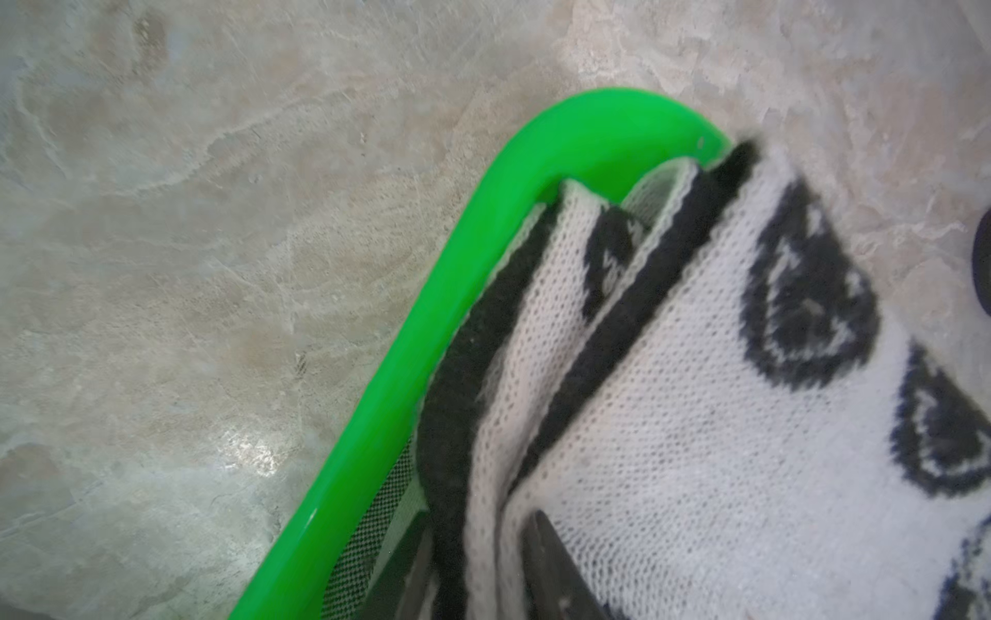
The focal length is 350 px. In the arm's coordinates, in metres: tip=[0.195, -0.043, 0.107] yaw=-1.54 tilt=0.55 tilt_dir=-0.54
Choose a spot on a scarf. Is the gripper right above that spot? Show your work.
Scarf: pixel (697, 429)
Going straight down, the gripper lands at: (487, 512)
Offset right in the picture ≈ 0.063 m
Offset up in the picture ≈ 0.018 m
Picture right, in the arm's axes = (cos(yaw), sin(yaw)) = (cos(-1.54), sin(-1.54)) = (0.031, -1.000)
Picture up, in the arm's axes = (-sin(yaw), cos(yaw)) = (1.000, 0.031)
Move = offset right × picture right + offset up × picture up = 0.063 × (0.031, -1.000) + 0.018 × (1.000, 0.031) = (0.020, -0.062) m
New position = tip + move = (0.195, -0.043) + (0.020, -0.062) = (0.215, -0.105) m
Distance to move = √(0.020² + (-0.062)²) = 0.065 m
Lined up (within 0.02 m)? 0.065 ≥ 0.02, so no
